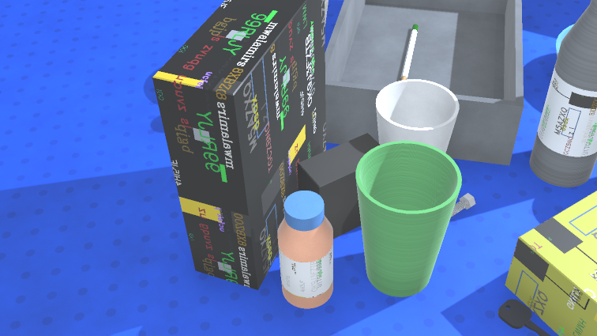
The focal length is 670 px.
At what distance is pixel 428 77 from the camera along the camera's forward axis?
78.3 centimetres

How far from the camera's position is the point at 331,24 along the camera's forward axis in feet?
2.885

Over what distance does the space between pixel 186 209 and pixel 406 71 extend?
357 mm

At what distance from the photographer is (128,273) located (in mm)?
591

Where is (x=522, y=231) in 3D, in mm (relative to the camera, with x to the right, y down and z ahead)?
(204, 58, 609)

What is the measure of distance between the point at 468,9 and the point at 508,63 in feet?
0.545

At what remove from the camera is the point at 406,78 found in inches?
30.47

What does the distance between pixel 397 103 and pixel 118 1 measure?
49.8 cm

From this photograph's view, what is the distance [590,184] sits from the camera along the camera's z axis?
64.9 centimetres

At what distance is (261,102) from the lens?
1.573 ft

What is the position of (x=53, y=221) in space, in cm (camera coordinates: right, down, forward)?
(-23.1, 5.1, 64.0)

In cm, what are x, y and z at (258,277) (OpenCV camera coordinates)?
(-3.3, 9.1, 56.5)

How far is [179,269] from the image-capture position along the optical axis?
592mm

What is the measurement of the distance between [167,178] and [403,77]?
0.293m

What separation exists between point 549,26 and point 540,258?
452 mm

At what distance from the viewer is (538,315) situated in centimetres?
54.1

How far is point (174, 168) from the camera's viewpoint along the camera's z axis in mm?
504

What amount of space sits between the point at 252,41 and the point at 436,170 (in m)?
0.178
